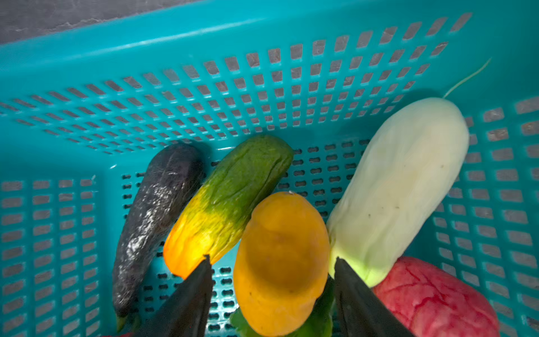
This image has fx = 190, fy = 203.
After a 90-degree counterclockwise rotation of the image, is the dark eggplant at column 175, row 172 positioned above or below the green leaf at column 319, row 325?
Below.
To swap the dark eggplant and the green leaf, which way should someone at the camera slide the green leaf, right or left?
Left.
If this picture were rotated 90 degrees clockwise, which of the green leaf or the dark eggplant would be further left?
The green leaf.
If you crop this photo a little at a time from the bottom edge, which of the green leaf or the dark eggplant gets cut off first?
The green leaf.
